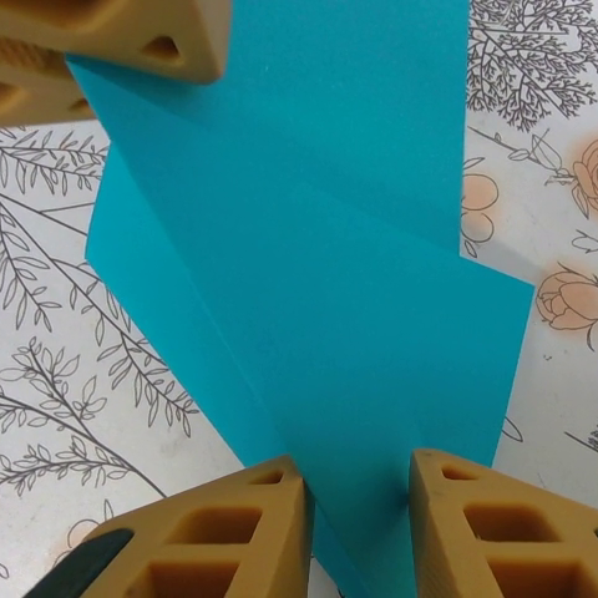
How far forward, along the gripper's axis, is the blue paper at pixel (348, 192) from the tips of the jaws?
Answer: Around 4.0 centimetres to go.
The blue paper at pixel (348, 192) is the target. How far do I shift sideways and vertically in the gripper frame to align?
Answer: Move 0.3 centimetres to the left and 4.5 centimetres up.
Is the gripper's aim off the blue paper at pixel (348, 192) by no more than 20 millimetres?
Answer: no
